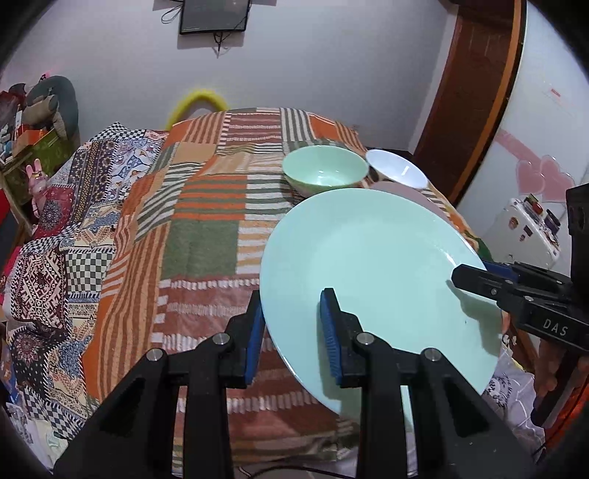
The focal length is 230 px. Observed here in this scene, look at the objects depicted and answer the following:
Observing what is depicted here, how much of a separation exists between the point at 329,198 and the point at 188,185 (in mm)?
304

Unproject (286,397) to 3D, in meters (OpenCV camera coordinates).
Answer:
(-0.008, 0.149, 0.174)

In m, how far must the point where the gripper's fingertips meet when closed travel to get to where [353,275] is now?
0.04

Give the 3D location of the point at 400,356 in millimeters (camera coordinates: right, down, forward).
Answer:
(38, 43, 67)

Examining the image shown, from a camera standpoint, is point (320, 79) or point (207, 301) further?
point (320, 79)

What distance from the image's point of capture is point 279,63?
1145 millimetres

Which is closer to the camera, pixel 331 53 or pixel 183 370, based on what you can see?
pixel 183 370

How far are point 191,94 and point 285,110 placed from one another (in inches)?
32.43

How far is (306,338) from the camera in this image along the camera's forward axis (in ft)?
0.33

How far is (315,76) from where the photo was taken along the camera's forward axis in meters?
1.29

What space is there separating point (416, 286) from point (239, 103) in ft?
5.03

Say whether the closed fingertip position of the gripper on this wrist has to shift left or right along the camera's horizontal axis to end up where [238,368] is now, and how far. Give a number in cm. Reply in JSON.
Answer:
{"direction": "left", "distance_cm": 1.9}

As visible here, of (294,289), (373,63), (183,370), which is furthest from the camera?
(373,63)

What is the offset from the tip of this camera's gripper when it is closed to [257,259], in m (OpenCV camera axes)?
(-0.047, -0.009, 0.149)

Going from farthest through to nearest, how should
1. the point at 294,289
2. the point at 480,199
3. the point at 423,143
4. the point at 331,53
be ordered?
the point at 423,143, the point at 331,53, the point at 480,199, the point at 294,289

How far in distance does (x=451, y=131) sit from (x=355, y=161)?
1986mm

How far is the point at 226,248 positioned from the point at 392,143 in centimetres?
229.3

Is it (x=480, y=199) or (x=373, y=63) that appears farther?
(x=373, y=63)

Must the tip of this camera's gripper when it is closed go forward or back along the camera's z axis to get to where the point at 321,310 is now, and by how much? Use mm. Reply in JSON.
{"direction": "back", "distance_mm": 23}

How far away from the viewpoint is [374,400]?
0.05 meters

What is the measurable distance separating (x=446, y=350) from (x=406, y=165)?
0.44m

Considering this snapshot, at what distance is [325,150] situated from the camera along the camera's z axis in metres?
0.40

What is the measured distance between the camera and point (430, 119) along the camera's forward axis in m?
1.75

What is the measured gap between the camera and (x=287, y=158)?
374mm

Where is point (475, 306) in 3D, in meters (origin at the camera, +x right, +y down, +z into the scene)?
(0.138, 0.052, 0.127)

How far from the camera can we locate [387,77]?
1.43 meters

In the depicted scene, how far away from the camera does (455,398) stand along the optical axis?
44 mm
